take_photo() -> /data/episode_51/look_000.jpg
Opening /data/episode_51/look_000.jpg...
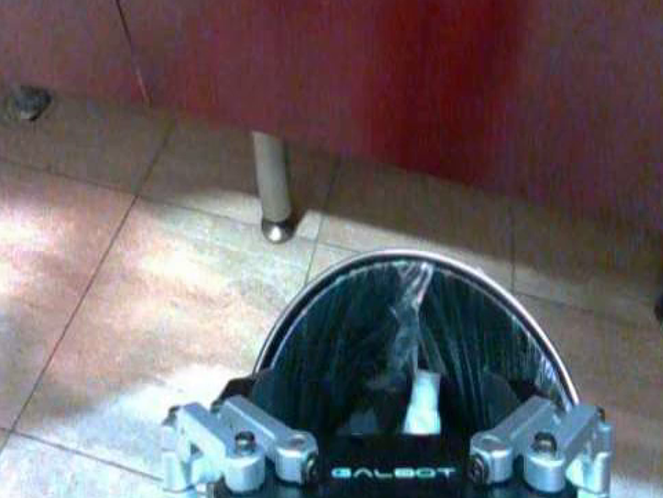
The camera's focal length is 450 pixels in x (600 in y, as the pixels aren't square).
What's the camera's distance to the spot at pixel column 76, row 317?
about 665 millimetres

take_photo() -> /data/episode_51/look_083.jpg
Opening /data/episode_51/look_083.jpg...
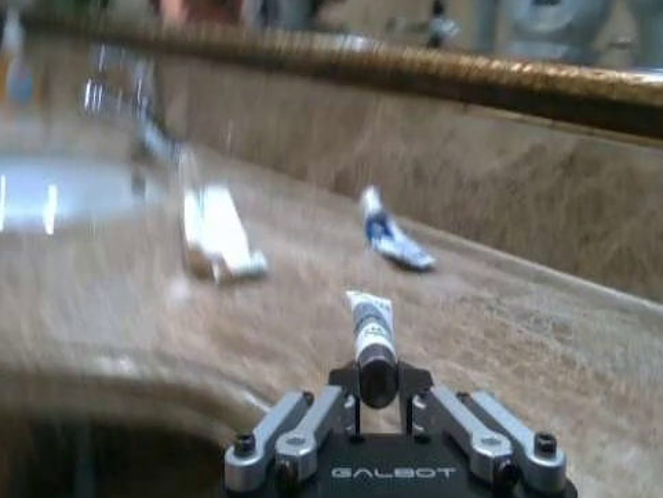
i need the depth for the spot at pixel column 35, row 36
about 1177 millimetres

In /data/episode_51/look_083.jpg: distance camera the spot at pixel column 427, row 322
about 392 millimetres

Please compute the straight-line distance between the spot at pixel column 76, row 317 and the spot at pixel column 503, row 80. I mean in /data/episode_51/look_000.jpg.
about 618 millimetres

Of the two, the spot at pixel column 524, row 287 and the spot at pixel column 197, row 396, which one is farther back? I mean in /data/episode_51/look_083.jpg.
the spot at pixel column 524, row 287

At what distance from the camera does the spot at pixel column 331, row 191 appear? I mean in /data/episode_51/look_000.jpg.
about 761 millimetres

